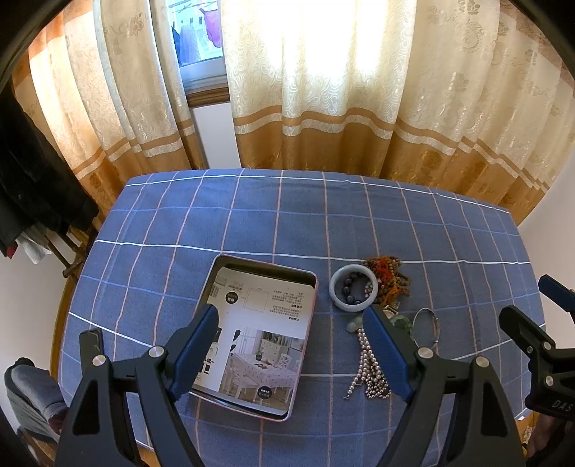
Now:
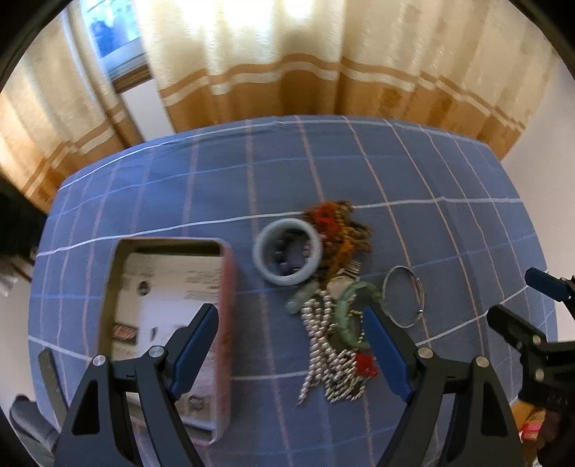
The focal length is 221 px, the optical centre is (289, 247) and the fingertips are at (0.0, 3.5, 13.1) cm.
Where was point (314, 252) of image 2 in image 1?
[372, 291]
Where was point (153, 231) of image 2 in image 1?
[243, 253]
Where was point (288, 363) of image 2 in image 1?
[342, 367]
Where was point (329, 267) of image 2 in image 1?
[380, 303]
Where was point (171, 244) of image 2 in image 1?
[266, 268]
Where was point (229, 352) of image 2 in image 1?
[303, 355]
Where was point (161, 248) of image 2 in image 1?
[252, 269]
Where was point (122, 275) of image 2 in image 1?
[213, 284]
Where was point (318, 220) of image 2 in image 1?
[377, 268]
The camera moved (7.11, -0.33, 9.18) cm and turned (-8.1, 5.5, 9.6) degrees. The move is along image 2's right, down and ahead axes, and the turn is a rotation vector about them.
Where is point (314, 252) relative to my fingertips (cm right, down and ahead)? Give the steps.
Same point in image 1: (372, 291)
Lens distortion: too large to triangulate
Estimated depth ~ 21.7 cm
Right of the camera = (x - centre x) * depth / focal length = (314 - 289) * 21.7 / 221 = 2.5 cm
Down from the camera = (y - centre y) * depth / focal length = (252 - 247) * 21.7 / 221 = 0.5 cm
From the fingertips = (right, down, depth) - fingertips = (2.5, 0.5, 21.7) - (0.0, 3.5, 13.1) = (2.5, -3.0, 8.6) cm
Between the fingers? no
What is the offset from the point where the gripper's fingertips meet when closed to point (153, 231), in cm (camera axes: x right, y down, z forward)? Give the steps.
Same point in image 1: (243, 253)
Lens distortion: too large to triangulate
Estimated depth ~ 25.8 cm
Right of the camera ~ -18.5 cm
Down from the camera ~ -2.2 cm
From the fingertips = (right, down, depth) - fingertips = (-18.5, -2.2, 25.8) - (0.0, 3.5, 13.1) = (-18.5, -5.7, 12.7) cm
Between the fingers? no
